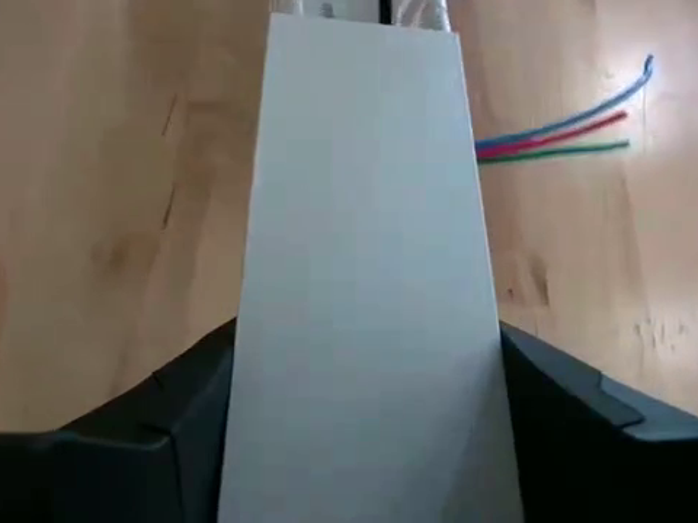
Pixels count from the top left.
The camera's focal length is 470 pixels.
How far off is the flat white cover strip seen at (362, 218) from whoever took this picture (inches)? 3.6 inches
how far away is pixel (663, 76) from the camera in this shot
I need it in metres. 0.225 metres
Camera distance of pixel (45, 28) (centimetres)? 15.3 centimetres
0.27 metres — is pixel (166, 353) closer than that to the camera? Yes
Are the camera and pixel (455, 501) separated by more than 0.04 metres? Yes
